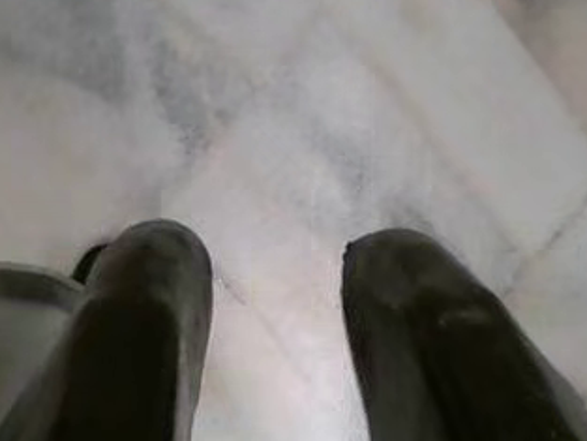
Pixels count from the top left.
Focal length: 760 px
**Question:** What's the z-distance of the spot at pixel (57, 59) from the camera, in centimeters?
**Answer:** 62.6 cm.

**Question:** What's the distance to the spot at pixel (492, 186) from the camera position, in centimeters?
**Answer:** 69.7 cm.

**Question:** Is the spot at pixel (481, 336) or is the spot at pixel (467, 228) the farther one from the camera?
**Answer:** The spot at pixel (467, 228).

